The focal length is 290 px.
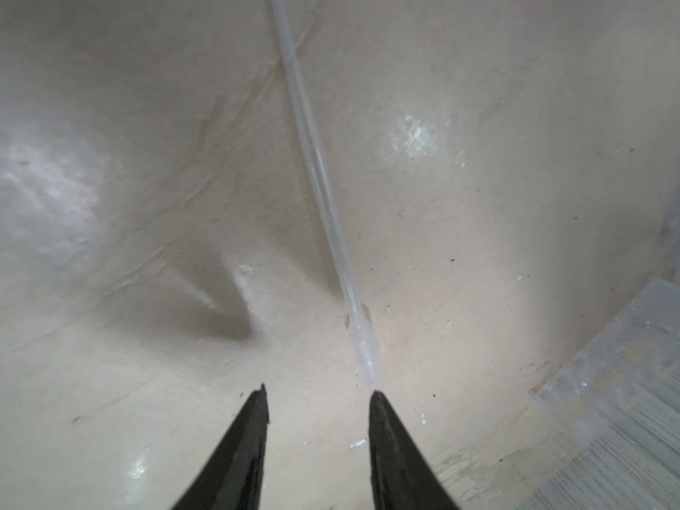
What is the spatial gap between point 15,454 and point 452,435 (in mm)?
253

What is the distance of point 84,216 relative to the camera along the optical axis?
0.218 ft

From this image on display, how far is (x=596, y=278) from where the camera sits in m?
0.21

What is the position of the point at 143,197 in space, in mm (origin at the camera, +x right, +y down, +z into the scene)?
(-51, -14, 70)

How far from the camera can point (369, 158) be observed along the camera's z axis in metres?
0.09

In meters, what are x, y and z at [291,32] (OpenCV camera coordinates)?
(-0.012, -0.052, 0.068)

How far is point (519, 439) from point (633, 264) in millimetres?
199

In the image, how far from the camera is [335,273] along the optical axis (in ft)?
0.36

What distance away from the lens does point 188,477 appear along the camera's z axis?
127 millimetres

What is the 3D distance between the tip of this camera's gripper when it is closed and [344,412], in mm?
70

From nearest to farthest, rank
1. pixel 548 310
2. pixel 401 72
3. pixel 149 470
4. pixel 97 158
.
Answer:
pixel 97 158 → pixel 401 72 → pixel 149 470 → pixel 548 310

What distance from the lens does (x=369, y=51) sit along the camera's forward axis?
79 mm

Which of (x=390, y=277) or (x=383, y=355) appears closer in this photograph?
(x=390, y=277)

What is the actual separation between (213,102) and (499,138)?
4.07 inches

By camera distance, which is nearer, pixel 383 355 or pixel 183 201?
pixel 183 201

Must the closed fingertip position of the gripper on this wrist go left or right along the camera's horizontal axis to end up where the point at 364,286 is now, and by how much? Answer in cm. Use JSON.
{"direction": "right", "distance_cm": 1.8}

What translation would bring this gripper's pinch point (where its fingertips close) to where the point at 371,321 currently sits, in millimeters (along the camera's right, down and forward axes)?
(22, -20, 36)

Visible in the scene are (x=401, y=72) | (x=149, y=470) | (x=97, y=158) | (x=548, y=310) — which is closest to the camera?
(x=97, y=158)

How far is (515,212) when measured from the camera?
140mm

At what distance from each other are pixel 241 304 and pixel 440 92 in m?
0.09

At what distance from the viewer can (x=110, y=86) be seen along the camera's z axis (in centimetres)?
5.8

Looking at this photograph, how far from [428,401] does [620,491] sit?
1.820 ft

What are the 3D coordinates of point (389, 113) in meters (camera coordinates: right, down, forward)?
(0.015, -0.041, 0.090)

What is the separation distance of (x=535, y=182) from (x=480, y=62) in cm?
6.5

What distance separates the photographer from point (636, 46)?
0.12 m

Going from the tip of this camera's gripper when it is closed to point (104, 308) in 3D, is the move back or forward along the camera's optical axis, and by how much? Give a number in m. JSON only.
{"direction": "back", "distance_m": 0.017}

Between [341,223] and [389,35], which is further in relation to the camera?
[341,223]
